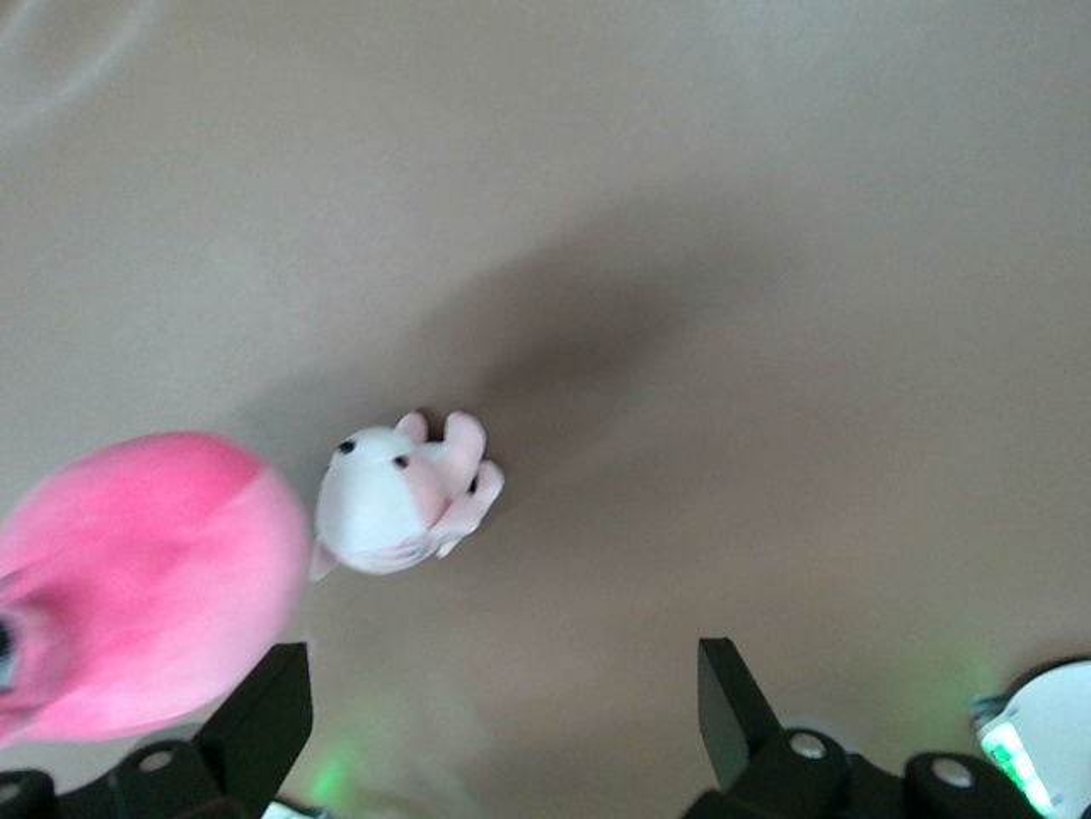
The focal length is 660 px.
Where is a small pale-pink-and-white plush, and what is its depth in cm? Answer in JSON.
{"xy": [392, 493], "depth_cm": 49.8}
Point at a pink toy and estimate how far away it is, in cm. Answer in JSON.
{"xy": [120, 579], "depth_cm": 32.9}
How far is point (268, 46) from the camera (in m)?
0.513
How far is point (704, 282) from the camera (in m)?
0.517
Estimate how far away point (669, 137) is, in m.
0.479
